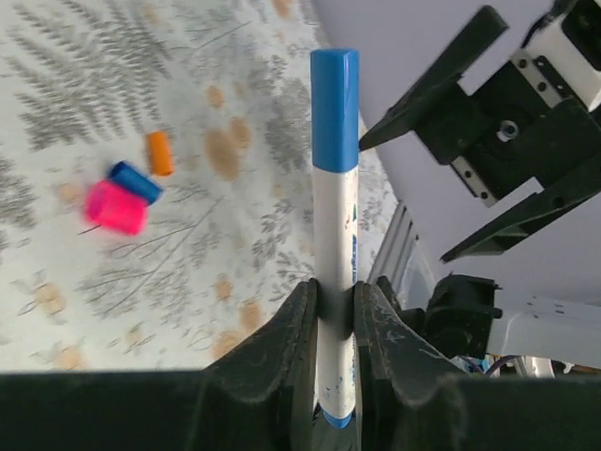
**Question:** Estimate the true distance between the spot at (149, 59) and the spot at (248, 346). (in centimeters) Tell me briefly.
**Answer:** Roughly 33 cm.

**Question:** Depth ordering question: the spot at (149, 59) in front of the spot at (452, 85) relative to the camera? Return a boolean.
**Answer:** False

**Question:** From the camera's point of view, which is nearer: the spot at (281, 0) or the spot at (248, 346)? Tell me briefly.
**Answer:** It looks like the spot at (248, 346) is nearer.

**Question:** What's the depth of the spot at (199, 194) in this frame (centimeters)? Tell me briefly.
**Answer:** I'd say 38 cm.

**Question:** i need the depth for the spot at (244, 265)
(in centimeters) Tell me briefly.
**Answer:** Around 40 cm.

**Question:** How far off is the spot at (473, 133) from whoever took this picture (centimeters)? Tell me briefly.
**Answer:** I'd say 32 cm.

